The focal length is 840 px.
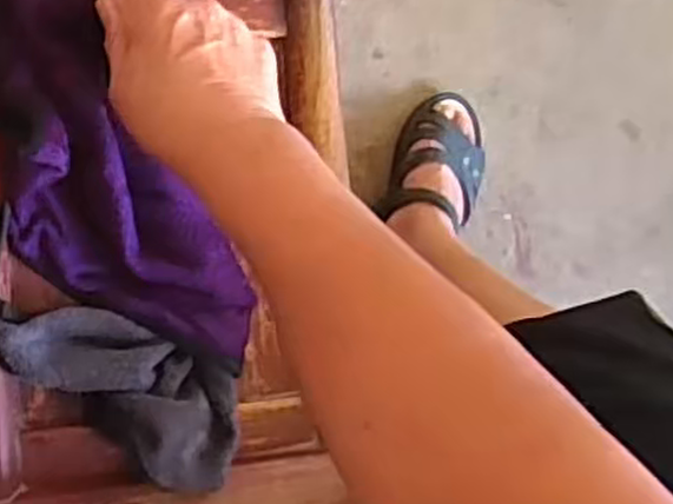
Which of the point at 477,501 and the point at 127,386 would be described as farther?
the point at 127,386

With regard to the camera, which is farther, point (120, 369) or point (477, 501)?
point (120, 369)

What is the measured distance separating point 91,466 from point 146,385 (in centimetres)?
6.2

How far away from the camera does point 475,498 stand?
0.293 metres

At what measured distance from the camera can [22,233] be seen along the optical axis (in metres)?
0.438

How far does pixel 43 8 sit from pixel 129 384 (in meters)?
0.209

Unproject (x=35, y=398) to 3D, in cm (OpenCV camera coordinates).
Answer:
(-16.5, 8.3, 44.9)

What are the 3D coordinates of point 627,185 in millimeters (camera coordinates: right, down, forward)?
(295, -76, 1025)

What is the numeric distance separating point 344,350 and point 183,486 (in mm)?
175

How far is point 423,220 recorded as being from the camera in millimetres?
800

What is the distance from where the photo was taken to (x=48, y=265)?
444mm

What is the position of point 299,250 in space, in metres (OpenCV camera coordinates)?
(-0.016, -0.001, 0.345)

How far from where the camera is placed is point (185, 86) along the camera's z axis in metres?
0.391

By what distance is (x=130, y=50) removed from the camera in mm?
406

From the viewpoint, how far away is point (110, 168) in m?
0.442

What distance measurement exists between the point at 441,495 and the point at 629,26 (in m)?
0.797

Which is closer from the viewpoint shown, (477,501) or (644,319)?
(477,501)

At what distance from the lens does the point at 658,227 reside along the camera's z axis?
1047mm

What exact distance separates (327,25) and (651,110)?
583 millimetres

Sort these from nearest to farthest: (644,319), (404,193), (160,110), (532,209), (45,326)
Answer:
(160,110) < (45,326) < (644,319) < (404,193) < (532,209)

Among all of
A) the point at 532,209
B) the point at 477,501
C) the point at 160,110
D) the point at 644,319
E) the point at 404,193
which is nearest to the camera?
the point at 477,501

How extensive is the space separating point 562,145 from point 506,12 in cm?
15.4

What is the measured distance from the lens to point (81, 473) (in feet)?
1.520
